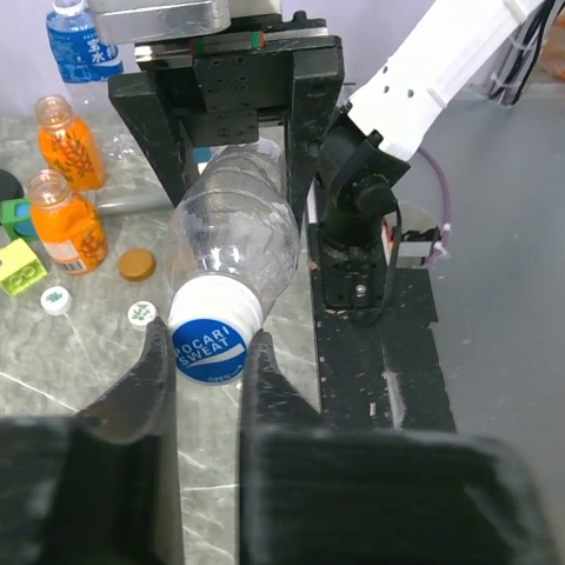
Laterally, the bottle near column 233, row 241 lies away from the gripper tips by 3 millimetres right.
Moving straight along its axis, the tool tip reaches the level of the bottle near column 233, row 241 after 39 millimetres.
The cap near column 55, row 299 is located 393 millimetres from the end effector's fingertips.
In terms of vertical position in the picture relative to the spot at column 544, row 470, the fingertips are further up.
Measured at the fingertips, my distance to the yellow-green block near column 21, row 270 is 421 millimetres.
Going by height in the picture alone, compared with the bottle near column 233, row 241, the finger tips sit lower.
